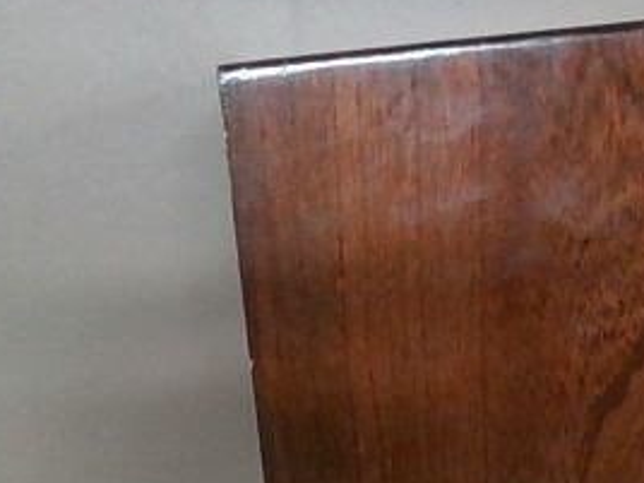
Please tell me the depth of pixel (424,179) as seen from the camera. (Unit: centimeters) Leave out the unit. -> 34.9
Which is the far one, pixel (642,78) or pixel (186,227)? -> pixel (186,227)
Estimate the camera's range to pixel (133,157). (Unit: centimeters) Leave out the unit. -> 55.1
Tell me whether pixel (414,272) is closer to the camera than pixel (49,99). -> Yes
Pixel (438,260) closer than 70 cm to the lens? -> Yes
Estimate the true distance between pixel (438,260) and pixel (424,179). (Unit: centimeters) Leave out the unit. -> 3.2
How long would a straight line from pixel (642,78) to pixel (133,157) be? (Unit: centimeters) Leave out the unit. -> 30.9
